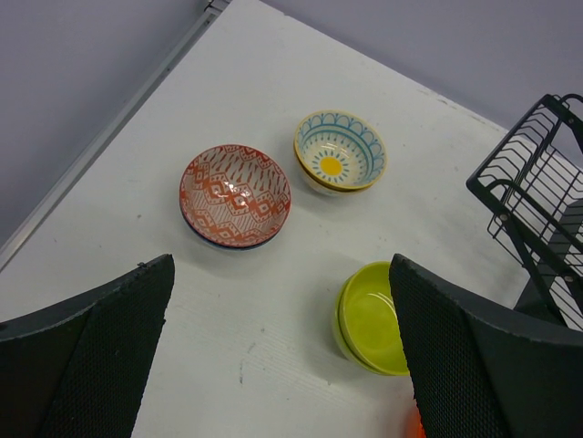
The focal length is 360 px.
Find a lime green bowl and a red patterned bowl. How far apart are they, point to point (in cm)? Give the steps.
Lime green bowl: at (367, 317), depth ≈ 40.1 cm
Red patterned bowl: at (235, 196), depth ≈ 42.8 cm
Difference across the image ≈ 20.6 cm
Depth difference = 42.8 - 40.1 = 2.7 cm
Distance = sqrt(difference across the image^2 + depth difference^2) = sqrt(20.6^2 + 2.7^2) = 20.8 cm
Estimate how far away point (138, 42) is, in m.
0.508
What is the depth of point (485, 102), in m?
0.675
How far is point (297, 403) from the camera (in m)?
0.373
